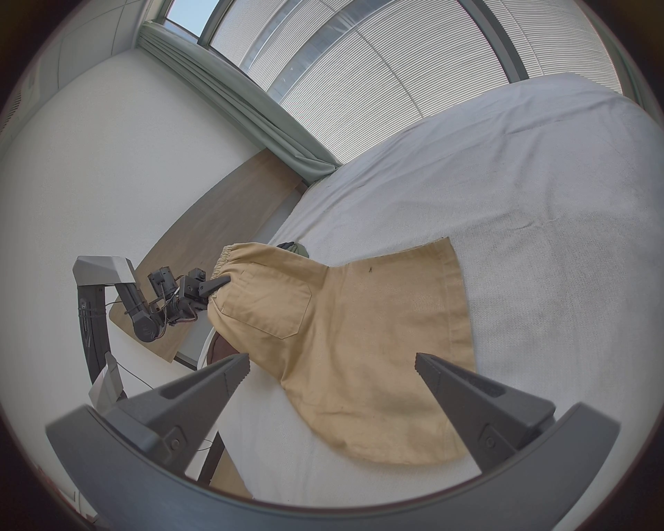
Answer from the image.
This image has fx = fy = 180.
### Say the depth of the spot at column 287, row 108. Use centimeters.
96.8

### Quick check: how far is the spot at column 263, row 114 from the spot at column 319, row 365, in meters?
1.446

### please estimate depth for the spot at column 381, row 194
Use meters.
0.457

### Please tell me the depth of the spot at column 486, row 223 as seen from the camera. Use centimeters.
19.3

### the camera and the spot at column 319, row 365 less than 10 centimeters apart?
no

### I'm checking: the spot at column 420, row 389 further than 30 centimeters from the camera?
no

